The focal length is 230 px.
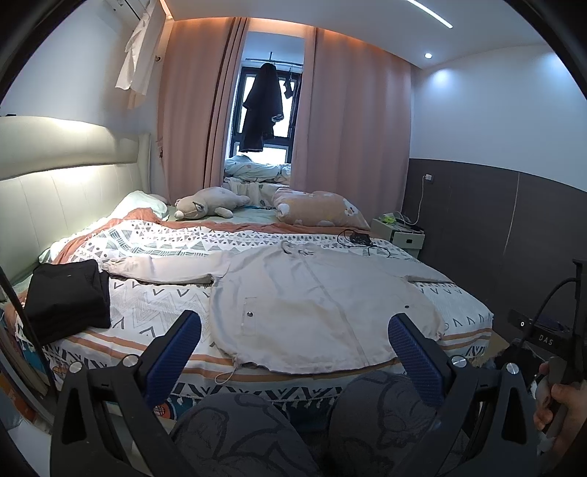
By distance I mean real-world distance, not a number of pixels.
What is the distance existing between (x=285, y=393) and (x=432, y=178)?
7.049ft

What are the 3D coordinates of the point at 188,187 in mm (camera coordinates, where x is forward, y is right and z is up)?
(1744, -882, 527)

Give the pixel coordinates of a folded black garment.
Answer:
(66,297)

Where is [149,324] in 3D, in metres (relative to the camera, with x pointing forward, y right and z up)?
(0.407, -0.314, -0.168)

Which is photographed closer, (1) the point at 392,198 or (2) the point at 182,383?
(2) the point at 182,383

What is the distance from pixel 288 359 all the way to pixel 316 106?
193.5cm

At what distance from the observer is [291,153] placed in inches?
106.27

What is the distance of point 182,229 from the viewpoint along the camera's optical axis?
3.516ft

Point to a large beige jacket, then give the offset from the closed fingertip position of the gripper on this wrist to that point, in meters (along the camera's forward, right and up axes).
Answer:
(311, 304), offset (0.461, 0.055, -0.115)

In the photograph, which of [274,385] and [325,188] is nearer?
[274,385]

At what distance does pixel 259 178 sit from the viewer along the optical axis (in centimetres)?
202.2

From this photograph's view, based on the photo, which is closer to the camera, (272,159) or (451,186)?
(451,186)

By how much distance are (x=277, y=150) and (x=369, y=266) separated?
7.403 ft

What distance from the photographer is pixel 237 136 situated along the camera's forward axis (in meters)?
2.346

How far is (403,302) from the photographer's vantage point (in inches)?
24.62

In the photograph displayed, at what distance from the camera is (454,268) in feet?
5.041

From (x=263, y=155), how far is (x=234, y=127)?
1.624ft

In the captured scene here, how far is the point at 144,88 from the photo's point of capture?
1.062 meters

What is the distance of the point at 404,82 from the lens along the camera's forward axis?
171.7cm
